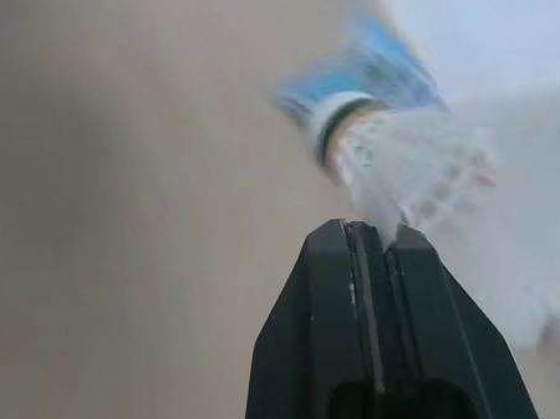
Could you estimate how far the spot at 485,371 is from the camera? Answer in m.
0.060 m
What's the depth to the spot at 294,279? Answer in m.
0.076 m
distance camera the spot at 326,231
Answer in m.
0.083 m
